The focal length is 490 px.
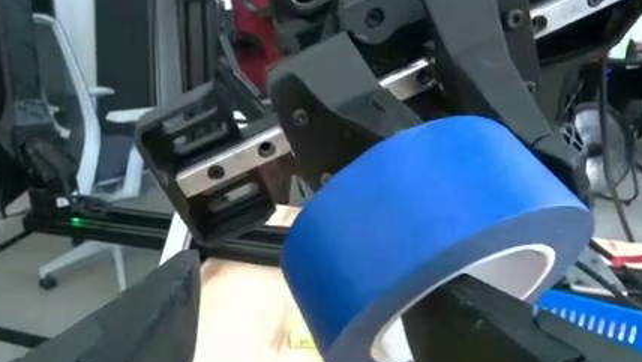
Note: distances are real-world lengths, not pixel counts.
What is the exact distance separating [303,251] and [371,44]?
8.4 cm

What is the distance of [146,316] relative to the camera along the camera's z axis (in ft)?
0.23

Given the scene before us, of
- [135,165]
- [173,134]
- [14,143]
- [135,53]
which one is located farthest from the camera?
[135,53]

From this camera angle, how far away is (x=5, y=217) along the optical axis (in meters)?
2.67

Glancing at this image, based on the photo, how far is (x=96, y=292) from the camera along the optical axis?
1.95 m

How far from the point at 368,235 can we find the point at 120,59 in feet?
10.50

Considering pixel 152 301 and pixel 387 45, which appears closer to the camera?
pixel 152 301

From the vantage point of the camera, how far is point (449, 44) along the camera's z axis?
0.14 metres

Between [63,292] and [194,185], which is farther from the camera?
[63,292]

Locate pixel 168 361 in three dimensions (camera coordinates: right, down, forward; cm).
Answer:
(-2.5, 3.0, 7.7)

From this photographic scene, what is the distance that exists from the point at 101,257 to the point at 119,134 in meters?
0.72

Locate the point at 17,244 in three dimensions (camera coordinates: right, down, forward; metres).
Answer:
(-1.572, 0.326, 2.344)

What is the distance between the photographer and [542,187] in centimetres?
9.0

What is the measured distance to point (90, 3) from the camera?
9.742ft

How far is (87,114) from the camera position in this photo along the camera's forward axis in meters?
1.61

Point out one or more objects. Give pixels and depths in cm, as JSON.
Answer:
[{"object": "roll", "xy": [429, 241], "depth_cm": 8.3}]

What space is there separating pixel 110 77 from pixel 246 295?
2853mm

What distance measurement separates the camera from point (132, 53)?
9.584 ft
